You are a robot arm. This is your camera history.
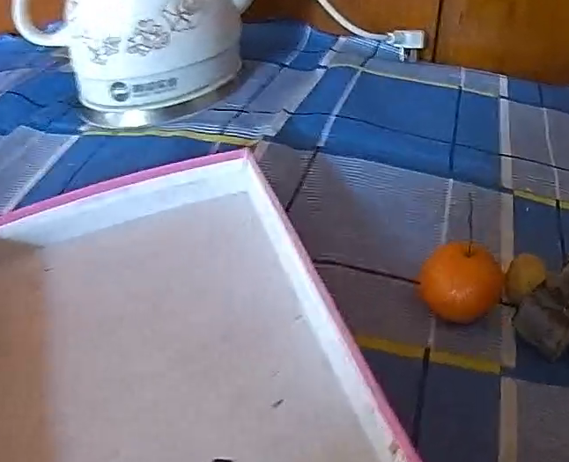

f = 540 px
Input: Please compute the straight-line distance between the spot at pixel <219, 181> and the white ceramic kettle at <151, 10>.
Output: 16.0 cm.
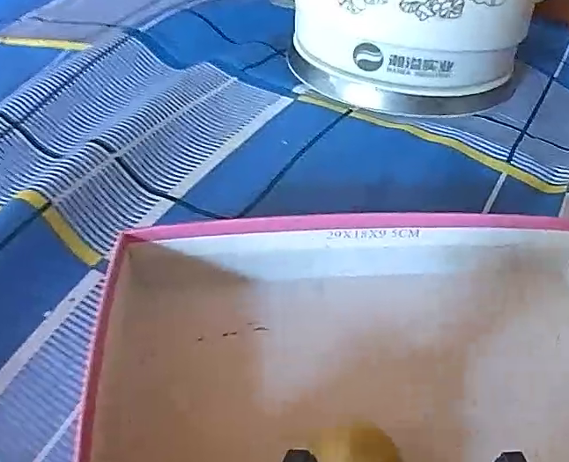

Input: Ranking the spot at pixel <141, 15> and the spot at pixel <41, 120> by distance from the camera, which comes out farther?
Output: The spot at pixel <141, 15>.
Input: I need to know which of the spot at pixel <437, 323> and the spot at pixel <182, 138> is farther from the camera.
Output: The spot at pixel <182, 138>.
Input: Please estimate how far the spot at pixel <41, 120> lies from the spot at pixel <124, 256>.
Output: 16.0 cm.
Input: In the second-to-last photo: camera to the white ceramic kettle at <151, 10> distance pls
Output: 38.2 cm.
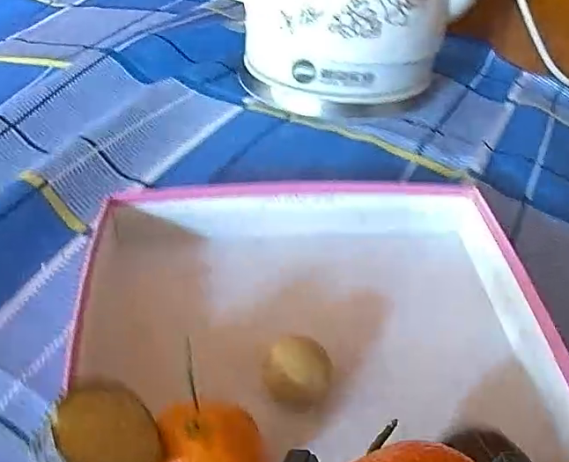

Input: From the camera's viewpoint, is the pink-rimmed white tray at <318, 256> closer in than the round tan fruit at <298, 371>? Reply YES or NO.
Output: NO.
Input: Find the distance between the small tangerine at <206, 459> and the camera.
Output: 15.1 cm.
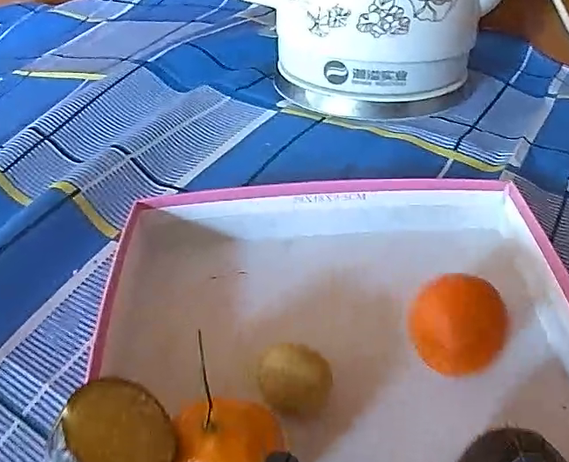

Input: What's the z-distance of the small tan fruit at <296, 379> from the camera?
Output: 19.0 cm.
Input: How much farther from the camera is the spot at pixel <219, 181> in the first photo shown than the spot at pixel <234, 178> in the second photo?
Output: 7.0 cm.
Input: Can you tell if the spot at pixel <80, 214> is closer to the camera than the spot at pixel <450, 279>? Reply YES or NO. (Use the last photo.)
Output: NO.
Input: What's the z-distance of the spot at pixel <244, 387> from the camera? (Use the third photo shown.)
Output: 20.8 cm.
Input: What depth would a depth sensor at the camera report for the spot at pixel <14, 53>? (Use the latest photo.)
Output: 57.1 cm.
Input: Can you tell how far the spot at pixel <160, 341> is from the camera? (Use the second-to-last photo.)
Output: 22.3 cm.
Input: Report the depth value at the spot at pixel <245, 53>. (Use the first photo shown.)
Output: 54.4 cm.
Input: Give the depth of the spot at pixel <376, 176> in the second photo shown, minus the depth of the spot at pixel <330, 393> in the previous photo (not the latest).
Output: 5.6 cm.
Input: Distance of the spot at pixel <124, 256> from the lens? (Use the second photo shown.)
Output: 19.1 cm.
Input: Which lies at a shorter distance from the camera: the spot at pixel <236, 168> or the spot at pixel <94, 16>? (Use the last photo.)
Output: The spot at pixel <236, 168>.
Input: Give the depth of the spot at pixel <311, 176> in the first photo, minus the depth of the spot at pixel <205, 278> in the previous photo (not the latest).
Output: 10.9 cm.
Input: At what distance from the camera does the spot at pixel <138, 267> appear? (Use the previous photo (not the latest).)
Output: 25.3 cm.
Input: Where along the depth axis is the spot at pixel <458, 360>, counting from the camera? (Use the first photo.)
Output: 24.4 cm.
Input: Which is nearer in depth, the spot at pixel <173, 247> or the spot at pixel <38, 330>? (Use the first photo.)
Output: The spot at pixel <38, 330>.
